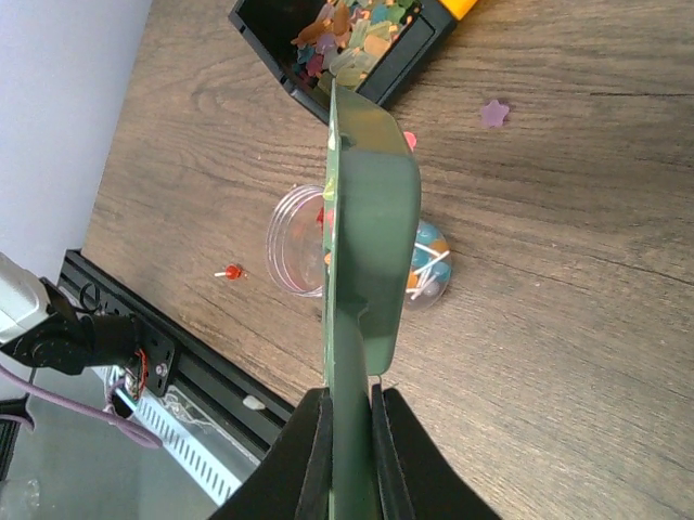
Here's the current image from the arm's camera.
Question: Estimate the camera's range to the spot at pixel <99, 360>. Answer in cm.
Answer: 49.9 centimetres.

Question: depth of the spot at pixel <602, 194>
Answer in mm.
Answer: 262 millimetres.

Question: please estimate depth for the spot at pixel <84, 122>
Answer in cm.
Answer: 70.3 centimetres.

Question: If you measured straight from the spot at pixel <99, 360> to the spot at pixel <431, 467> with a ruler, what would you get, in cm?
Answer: 54.1 centimetres.

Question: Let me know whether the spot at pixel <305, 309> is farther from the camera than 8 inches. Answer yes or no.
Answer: Yes.

